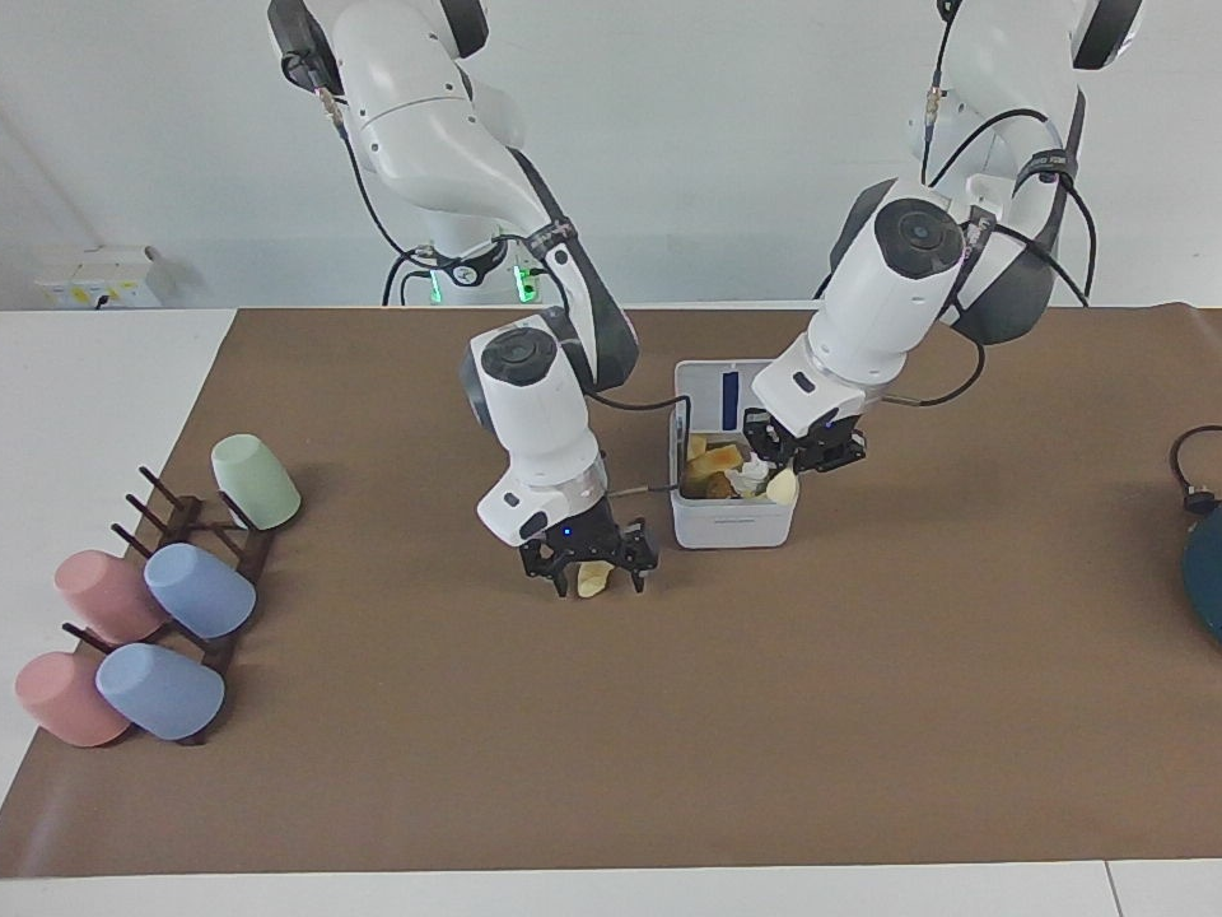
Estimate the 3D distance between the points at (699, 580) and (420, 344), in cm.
58.1
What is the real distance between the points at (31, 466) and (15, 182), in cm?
108.2
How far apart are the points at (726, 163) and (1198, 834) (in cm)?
149.8
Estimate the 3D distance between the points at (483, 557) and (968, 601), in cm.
60.1
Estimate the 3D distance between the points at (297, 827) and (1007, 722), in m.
0.758
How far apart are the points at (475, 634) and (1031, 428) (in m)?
0.794
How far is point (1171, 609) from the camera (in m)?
0.953
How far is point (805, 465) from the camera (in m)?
0.815
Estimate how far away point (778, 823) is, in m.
0.804
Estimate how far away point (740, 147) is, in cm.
172.3
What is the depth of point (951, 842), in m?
0.795
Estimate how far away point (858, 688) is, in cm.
88.8
